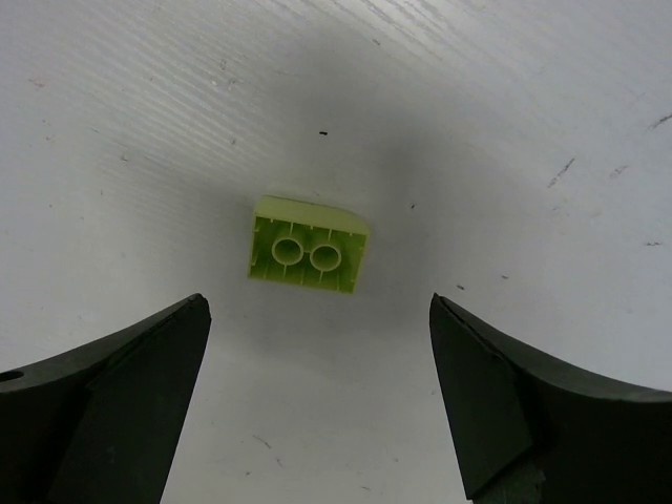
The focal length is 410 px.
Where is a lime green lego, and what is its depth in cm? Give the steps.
Pixel: (307, 244)
Endpoints: (253, 235), (363, 253)
Span in the image = √((363 − 253)² + (253 − 235)²) = 111 px
Real span ≈ 4.6 cm
Depth = focal length × real span / span in the image = 410 × 4.6 / 111 = 17.0 cm
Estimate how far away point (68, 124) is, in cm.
16.6
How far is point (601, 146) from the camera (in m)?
0.17
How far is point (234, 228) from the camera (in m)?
0.19
